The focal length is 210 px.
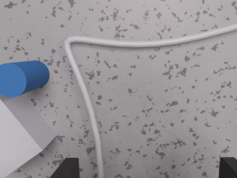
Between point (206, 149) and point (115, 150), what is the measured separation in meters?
0.074

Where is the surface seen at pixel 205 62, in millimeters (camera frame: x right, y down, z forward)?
(65, -20, 157)

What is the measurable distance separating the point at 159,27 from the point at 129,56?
0.099 ft

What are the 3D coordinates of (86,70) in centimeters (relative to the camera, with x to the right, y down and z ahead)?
(-2.5, -1.4, 16.5)

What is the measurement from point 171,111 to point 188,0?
8.3 centimetres

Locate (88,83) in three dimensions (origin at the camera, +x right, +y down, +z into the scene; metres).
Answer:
(-0.023, -0.004, 0.167)

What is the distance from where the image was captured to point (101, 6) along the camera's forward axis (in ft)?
0.511

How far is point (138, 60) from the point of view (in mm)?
161

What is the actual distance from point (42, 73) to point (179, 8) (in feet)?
0.359

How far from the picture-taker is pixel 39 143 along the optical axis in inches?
5.99

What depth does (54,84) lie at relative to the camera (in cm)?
16.9

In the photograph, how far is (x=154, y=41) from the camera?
15.3 cm

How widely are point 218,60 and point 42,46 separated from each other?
0.133 m

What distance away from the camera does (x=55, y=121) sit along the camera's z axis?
0.175m

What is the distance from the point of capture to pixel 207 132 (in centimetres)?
16.7

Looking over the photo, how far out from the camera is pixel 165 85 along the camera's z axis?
0.533 feet

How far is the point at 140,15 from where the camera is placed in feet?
0.508
